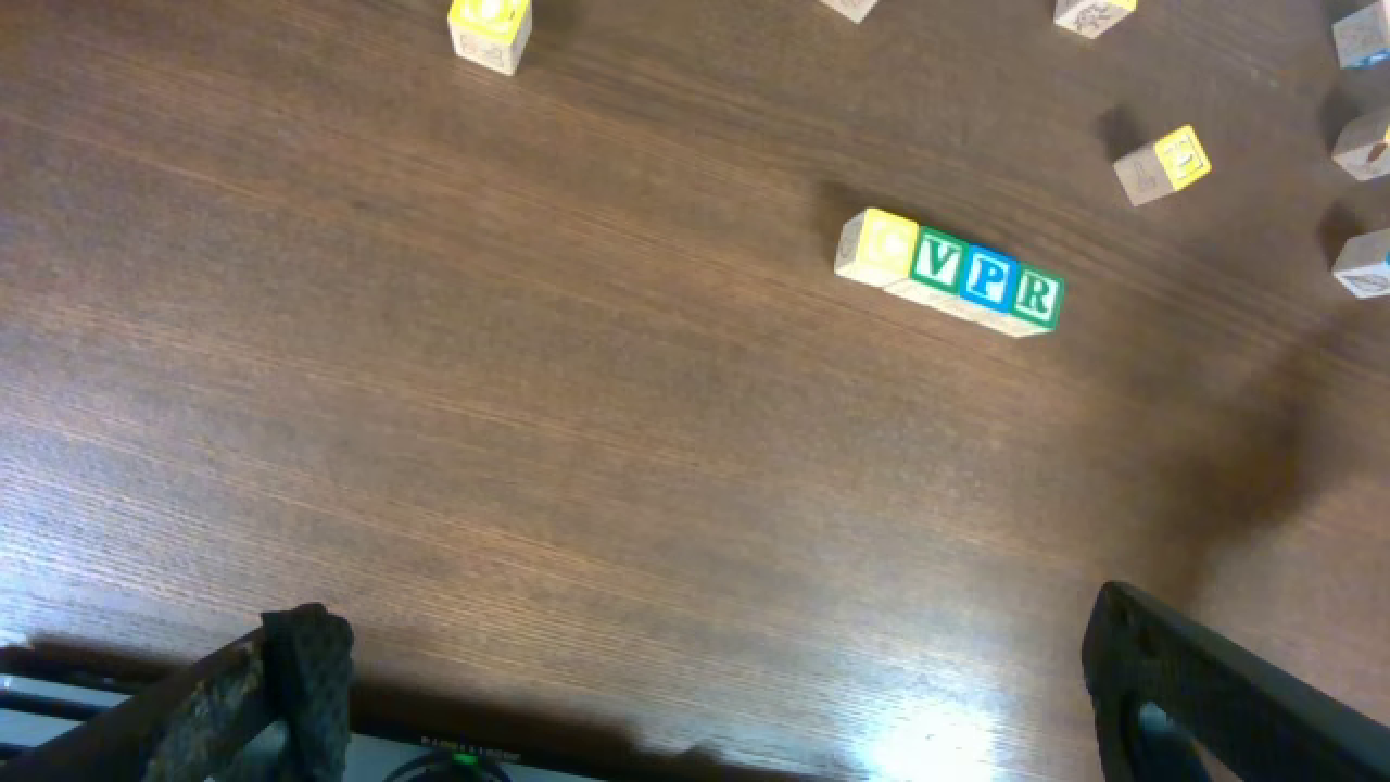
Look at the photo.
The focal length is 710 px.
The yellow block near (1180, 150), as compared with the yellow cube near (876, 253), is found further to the right in the image.
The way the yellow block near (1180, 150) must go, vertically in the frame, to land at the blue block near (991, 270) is down.
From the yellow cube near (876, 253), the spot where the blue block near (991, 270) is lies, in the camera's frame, 64 mm to the right, 7 mm down and 11 mm forward.
